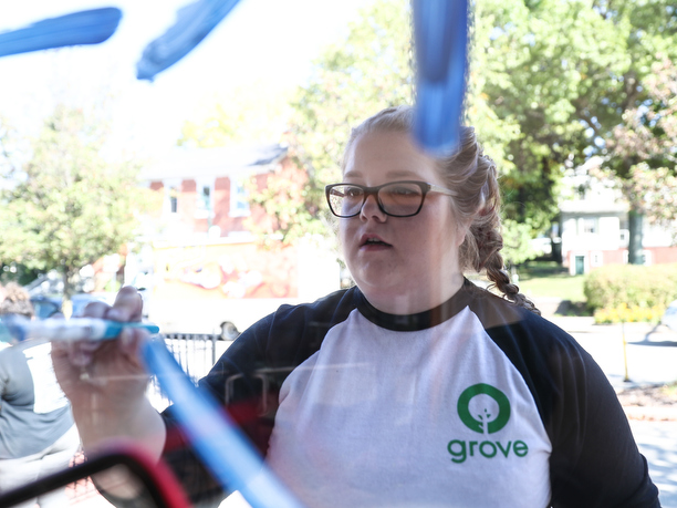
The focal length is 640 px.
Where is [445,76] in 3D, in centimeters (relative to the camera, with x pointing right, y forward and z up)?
(7, 41, 11)

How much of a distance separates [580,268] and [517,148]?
19.4 ft

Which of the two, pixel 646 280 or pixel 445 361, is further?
pixel 646 280

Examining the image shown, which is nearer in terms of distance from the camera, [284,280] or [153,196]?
[153,196]

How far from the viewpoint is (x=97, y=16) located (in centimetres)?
47

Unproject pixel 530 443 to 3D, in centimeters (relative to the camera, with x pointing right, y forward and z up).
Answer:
(24, 79, -24)

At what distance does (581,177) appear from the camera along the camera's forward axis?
412 inches

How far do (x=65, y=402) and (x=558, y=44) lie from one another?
8.09 meters

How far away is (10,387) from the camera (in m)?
0.85

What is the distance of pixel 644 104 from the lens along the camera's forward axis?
6373 millimetres

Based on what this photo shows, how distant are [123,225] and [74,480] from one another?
0.30m

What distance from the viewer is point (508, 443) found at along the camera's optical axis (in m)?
0.78

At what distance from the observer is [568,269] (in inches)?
440

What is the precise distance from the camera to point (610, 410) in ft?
2.88

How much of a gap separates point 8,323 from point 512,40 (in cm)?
357

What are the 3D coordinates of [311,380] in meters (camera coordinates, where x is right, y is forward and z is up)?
(-0.04, 0.83, -0.16)

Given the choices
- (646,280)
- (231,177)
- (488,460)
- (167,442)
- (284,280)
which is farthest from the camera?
(646,280)

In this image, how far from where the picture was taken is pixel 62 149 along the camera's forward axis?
0.63 m

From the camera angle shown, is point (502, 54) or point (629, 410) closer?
point (502, 54)

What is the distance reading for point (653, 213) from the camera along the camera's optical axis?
5394mm

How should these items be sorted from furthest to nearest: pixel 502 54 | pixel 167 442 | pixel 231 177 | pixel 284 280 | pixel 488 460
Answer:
pixel 502 54 > pixel 284 280 > pixel 231 177 > pixel 488 460 > pixel 167 442

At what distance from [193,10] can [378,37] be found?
0.44 meters

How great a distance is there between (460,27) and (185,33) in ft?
0.65
